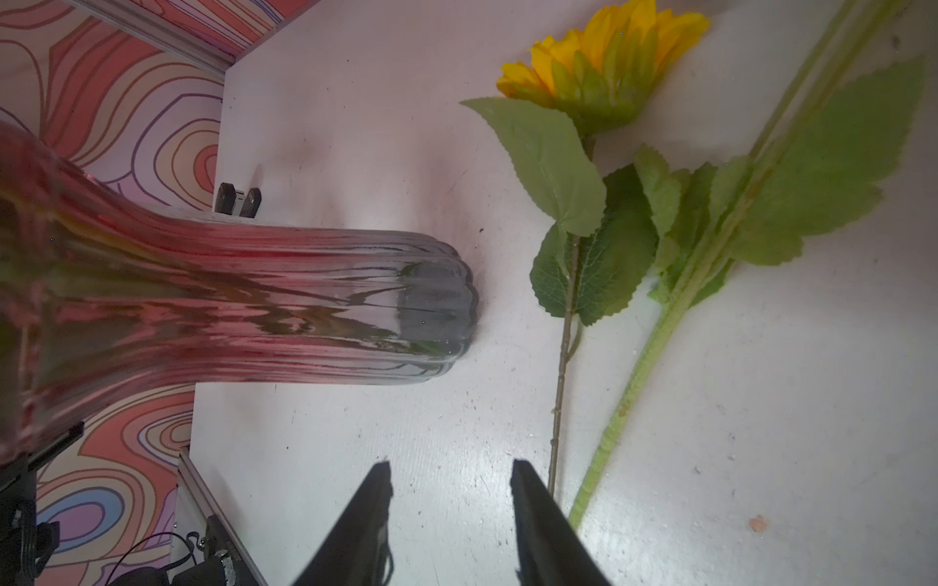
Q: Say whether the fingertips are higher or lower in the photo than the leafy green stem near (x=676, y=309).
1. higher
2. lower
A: 2
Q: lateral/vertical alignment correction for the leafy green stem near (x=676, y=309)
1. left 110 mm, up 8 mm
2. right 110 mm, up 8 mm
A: 2
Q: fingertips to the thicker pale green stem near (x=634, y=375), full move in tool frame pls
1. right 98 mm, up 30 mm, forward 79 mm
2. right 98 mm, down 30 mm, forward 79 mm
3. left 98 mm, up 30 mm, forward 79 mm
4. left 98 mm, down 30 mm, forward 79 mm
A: 2
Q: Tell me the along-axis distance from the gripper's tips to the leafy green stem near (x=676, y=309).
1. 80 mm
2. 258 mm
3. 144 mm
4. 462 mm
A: 1
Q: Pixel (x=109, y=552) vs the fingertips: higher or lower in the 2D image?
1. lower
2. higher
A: 1
